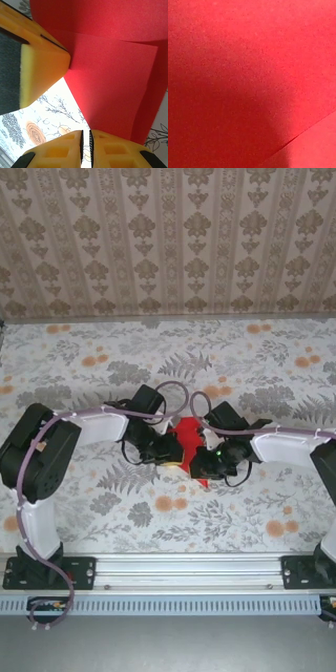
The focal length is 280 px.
<question>Is the red paper seen at (x=231, y=49) nearer than 5.5 inches to the camera or not?
A: No
B: Yes</question>
<answer>B</answer>
<question>closer one? the surface at (x=305, y=132) / the surface at (x=171, y=156)
A: the surface at (x=305, y=132)
B: the surface at (x=171, y=156)</question>
<answer>B</answer>
<question>From this vantage point, how far off is the surface at (x=218, y=98)?
A: 2.6 inches
B: 5.1 inches
C: 9.7 inches</question>
<answer>A</answer>
<question>Find the distance between the surface at (x=232, y=96) and the camera.
A: 4.9 inches
B: 2.7 inches</question>
<answer>B</answer>
<question>the surface at (x=281, y=93) further than 2 inches from cam
A: Yes
B: No</question>
<answer>A</answer>
